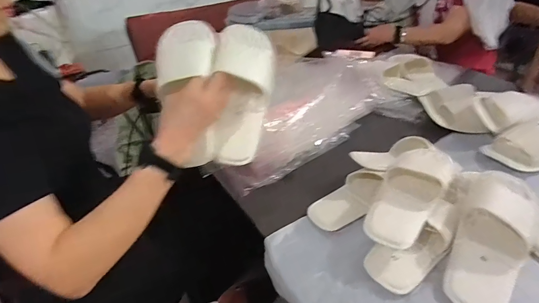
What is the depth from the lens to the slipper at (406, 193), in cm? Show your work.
Edge pixels: (437, 150), (376, 242)
Real span parallel to the image plane: about 20.7 cm
Span in pixels = sqrt((437 - 376)^2 + (242 - 150)^2) = 110 px
Focal length: about 310 px
Depth = focal length * real span / span in pixels = 310 * 20.7 / 110 = 58.3 cm
